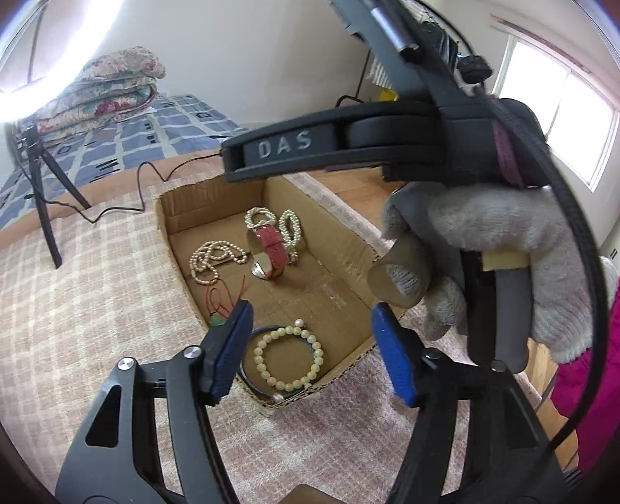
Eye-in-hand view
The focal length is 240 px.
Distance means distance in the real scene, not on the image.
the spot at (349, 57) to the spot at (202, 94) straight line - 127.5 centimetres.
range to the spot at (228, 144) - 8.1 centimetres.
lens-to-spot at (349, 57) distance - 158.3 centimetres.
distance camera to the spot at (202, 94) - 119.5 centimetres.
the spot at (374, 106) camera depth - 5.9 centimetres.
measured depth of the spot at (247, 85) - 134.0 centimetres.
Distance (the spot at (383, 367), the spot at (247, 85)) - 173.5 centimetres.
